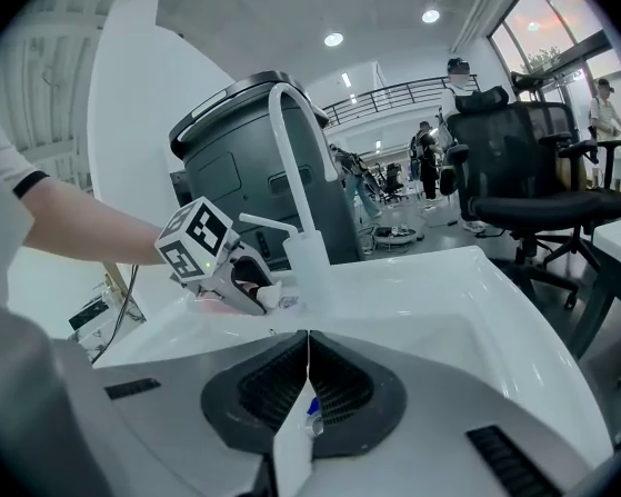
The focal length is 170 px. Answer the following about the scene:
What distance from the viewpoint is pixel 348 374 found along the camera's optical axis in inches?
2.65

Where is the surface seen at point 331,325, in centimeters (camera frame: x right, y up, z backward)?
(2.9, -10.5, -21.7)

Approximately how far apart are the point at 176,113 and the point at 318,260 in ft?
5.404

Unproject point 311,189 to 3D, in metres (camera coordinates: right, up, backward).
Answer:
(0.003, 0.169, -0.465)

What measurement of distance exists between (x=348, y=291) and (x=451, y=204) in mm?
3268

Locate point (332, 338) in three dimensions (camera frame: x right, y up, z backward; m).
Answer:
(0.013, -0.054, -0.092)

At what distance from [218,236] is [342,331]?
209 mm

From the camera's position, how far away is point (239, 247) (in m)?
0.270

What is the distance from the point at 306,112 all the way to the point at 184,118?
0.405m

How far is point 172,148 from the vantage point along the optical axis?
0.436m

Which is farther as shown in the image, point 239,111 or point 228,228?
point 239,111

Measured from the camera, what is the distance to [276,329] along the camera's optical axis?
25.2 centimetres

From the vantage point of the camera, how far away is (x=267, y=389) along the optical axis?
6.5cm

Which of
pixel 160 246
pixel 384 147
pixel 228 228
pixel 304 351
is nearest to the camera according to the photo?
pixel 304 351

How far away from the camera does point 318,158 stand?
1.485ft

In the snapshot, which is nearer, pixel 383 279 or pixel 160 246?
pixel 160 246

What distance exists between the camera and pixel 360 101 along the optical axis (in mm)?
4235

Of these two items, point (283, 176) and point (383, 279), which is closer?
point (383, 279)

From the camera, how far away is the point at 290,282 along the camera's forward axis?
1.085ft

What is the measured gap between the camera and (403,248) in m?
1.481

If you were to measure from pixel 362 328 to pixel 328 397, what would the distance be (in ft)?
0.446

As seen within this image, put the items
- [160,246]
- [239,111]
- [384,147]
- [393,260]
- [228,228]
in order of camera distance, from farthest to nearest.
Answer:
[384,147] → [239,111] → [393,260] → [228,228] → [160,246]

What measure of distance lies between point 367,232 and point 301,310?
1682 millimetres
